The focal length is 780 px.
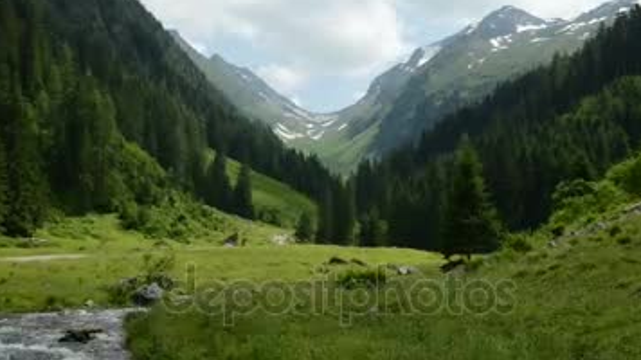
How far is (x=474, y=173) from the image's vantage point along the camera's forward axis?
77.5 metres

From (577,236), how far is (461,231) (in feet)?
95.9

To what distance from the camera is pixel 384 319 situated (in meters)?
33.3

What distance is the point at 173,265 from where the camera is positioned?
6880 cm

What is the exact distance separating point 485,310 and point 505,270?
39.4ft

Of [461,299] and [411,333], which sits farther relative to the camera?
[461,299]

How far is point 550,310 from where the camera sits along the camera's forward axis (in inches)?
1217

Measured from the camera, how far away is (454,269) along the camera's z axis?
5640 centimetres

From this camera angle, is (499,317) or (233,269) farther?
(233,269)

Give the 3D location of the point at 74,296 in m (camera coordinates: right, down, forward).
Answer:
(-16.55, 7.83, 52.79)

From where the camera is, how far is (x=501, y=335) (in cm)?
2811

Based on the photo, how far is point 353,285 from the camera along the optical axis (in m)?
52.2

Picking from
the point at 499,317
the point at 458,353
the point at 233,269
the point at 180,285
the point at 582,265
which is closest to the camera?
the point at 458,353

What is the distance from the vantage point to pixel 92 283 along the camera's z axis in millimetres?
57766

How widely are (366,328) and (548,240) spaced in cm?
2757

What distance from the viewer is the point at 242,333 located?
32194 mm

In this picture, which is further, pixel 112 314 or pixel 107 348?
pixel 112 314

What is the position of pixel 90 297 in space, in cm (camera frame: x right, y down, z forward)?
(-1566, 806, 5346)

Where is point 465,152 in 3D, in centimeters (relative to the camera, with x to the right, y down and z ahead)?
(1455, -279, 7762)

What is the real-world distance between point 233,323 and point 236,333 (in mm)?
2046

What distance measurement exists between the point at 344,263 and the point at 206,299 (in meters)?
32.6

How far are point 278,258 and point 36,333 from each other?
1552 inches

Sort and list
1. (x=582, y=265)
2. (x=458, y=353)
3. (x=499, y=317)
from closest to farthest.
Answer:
(x=458, y=353)
(x=499, y=317)
(x=582, y=265)
